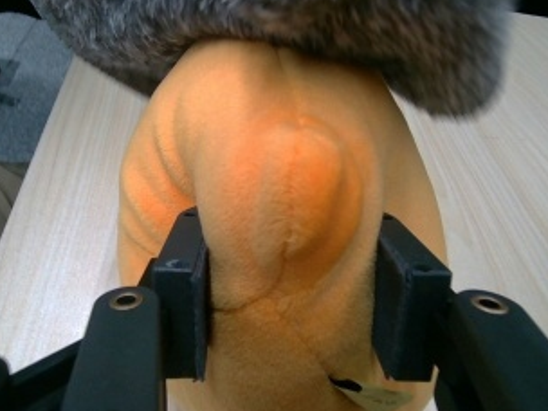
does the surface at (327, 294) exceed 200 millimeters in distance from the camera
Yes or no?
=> No
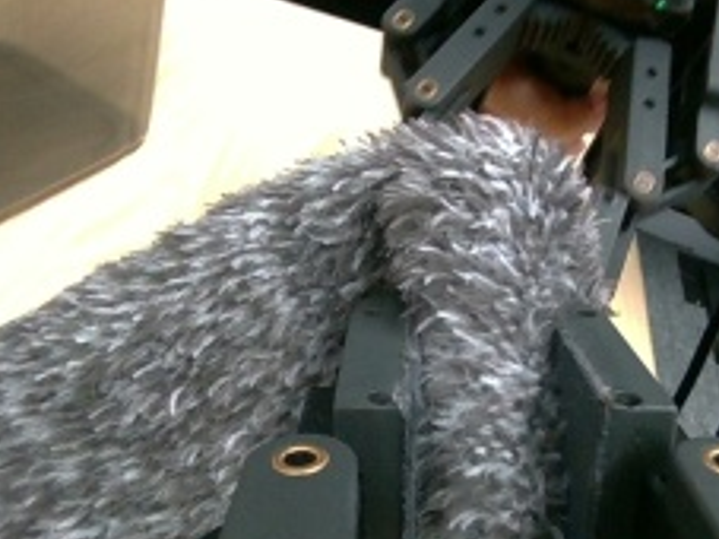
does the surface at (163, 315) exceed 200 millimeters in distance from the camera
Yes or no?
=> No
